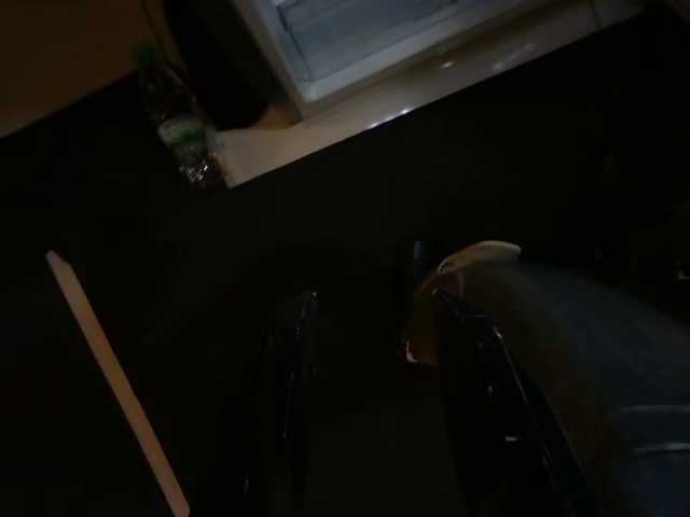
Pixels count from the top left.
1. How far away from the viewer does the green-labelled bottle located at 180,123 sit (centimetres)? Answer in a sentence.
In camera coordinates, the green-labelled bottle located at 180,123 has a depth of 64.7 cm.
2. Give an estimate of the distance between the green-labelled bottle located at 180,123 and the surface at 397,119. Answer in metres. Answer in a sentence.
The actual distance between the green-labelled bottle located at 180,123 and the surface at 397,119 is close to 0.335 m.
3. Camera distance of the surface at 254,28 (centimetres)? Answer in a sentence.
The distance between the lens and the surface at 254,28 is 36.2 cm.
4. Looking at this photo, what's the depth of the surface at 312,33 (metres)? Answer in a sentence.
The surface at 312,33 appears at a camera distance of 0.496 m.
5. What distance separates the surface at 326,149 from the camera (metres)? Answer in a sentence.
From the viewpoint of this photo, the surface at 326,149 is 0.712 m away.
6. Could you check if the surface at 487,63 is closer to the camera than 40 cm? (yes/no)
No
